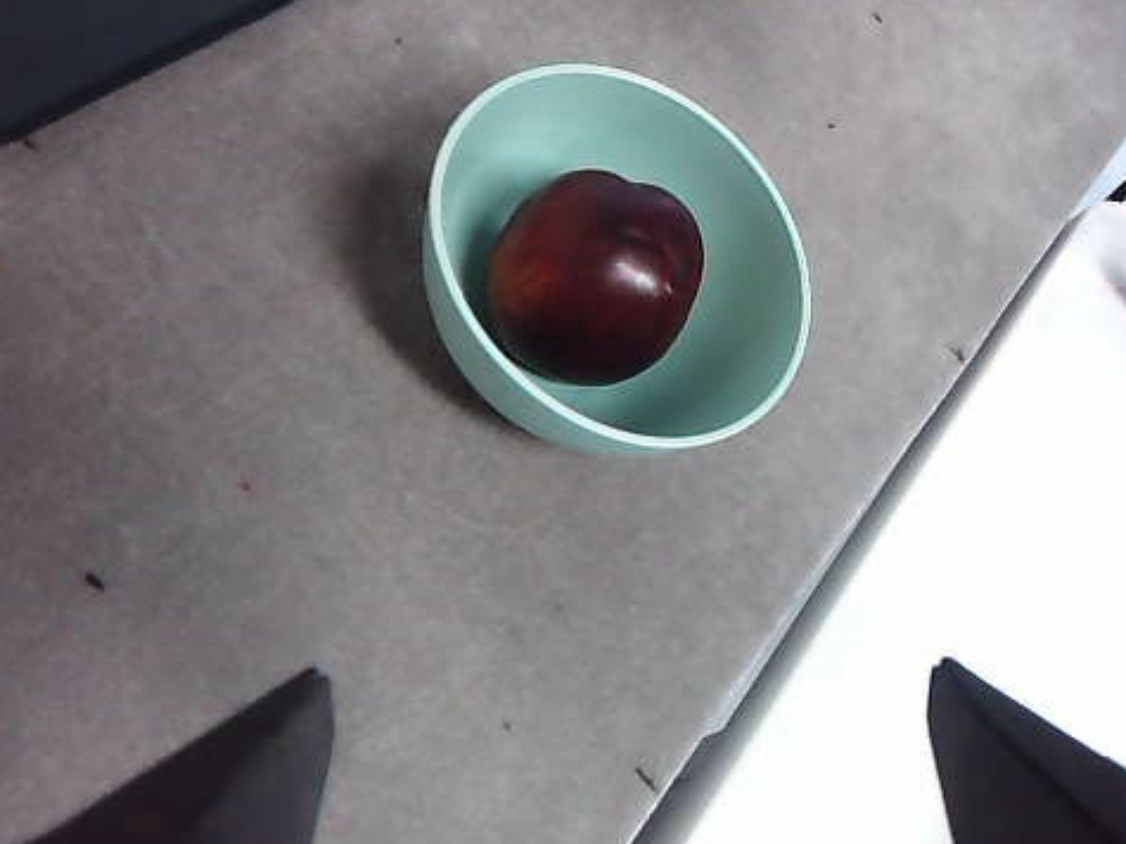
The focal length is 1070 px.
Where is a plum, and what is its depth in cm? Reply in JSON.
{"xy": [596, 276], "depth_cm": 29.7}
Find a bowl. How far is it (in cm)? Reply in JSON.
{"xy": [747, 373], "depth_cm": 32.9}
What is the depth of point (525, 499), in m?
0.328
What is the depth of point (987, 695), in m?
0.109
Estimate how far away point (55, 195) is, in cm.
29.2
